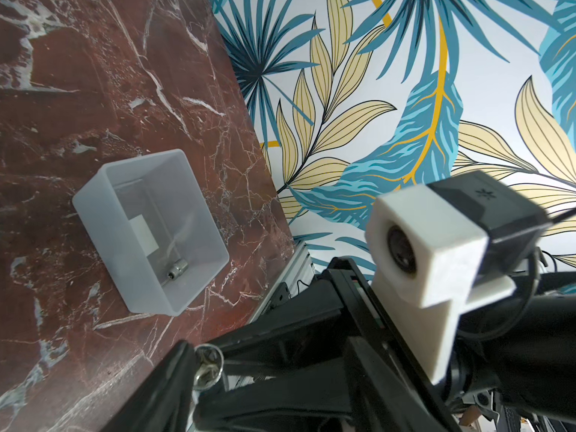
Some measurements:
Does aligning the hand with the storage box near (x=140, y=205) involve moving right?
no
What's the camera depth reading for the storage box near (x=140, y=205)?
31.7cm
